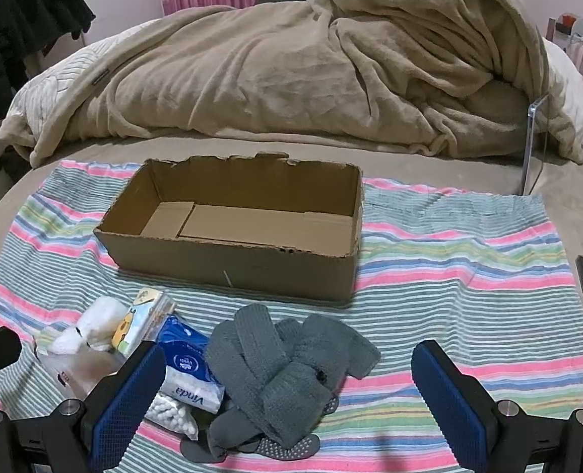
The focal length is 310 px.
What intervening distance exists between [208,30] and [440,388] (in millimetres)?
803

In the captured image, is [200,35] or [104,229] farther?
[200,35]

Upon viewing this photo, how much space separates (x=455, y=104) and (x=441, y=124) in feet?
0.18

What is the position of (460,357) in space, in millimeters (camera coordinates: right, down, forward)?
(146, 102, 224)

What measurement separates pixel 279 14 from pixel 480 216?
0.64 meters

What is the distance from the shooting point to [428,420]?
175 mm

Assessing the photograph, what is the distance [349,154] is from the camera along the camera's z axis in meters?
0.51

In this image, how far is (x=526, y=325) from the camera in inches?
9.39

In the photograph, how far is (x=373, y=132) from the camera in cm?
50.0

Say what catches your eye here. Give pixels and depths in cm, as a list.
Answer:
- blue tissue pack (187, 362): 19.5 cm
- orange cartoon animal (144, 319): 22.5 cm
- striped towel (444, 287): 26.0 cm
- empty open cardboard box (238, 256): 24.7 cm
- crumpled beige blanket (293, 75): 48.2 cm

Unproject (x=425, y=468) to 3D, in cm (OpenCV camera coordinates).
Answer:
(8.9, 15.0, 14.7)

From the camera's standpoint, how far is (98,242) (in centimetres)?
34.1

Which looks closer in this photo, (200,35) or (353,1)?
(353,1)

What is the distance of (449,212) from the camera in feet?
1.19

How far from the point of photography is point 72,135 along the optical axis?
591 millimetres

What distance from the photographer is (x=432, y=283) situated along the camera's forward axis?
0.27m

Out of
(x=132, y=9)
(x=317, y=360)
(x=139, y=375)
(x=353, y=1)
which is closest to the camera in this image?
(x=139, y=375)

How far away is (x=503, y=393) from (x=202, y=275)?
0.30 meters
